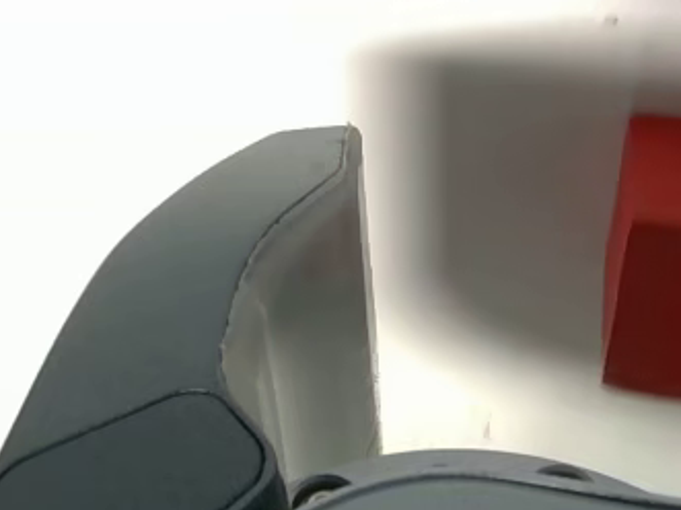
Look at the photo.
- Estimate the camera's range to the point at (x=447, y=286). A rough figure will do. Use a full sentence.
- The point at (x=447, y=286) has a depth from the camera of 20 centimetres.
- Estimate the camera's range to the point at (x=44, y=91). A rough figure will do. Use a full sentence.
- The point at (x=44, y=91) has a depth from the camera of 20 centimetres.
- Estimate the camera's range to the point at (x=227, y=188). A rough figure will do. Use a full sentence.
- The point at (x=227, y=188) has a depth from the camera of 10 centimetres.
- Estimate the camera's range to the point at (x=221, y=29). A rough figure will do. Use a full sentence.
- The point at (x=221, y=29) has a depth from the camera of 18 centimetres.
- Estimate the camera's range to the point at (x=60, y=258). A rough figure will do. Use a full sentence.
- The point at (x=60, y=258) has a depth from the camera of 24 centimetres.
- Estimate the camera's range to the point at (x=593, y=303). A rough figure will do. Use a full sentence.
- The point at (x=593, y=303) has a depth from the camera of 19 centimetres.
